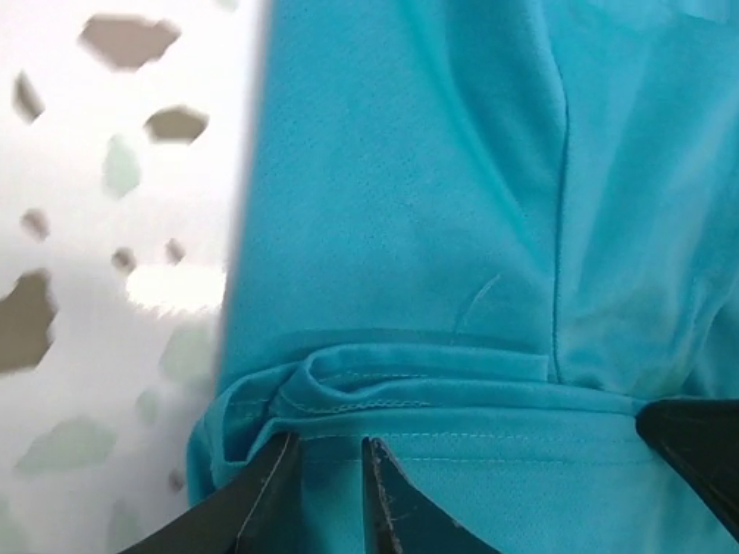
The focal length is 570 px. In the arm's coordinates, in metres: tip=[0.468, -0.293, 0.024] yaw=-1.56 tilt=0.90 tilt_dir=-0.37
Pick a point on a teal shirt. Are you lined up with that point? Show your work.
Teal shirt: at (519, 203)
Spot straight below the gripper: (321, 445)
Error right in the picture ≈ 0.065 m
Error up in the picture ≈ 0.071 m
Picture right, in the arm's axes = (cos(yaw), sin(yaw)) = (cos(-1.56), sin(-1.56)) = (0.011, -1.000)
Picture up, in the arm's axes = (-sin(yaw), cos(yaw)) = (1.000, 0.011)
Move = error right * picture right + error up * picture up = 0.065 * (0.011, -1.000) + 0.071 * (1.000, 0.011) = (0.072, -0.064) m
Target = tip + move = (0.468, -0.293) + (0.072, -0.064) = (0.540, -0.357) m
Length of the move = sqrt(0.072^2 + (-0.064)^2) = 0.096 m
Lined up (within 0.02 m)? 0.096 >= 0.02, so no
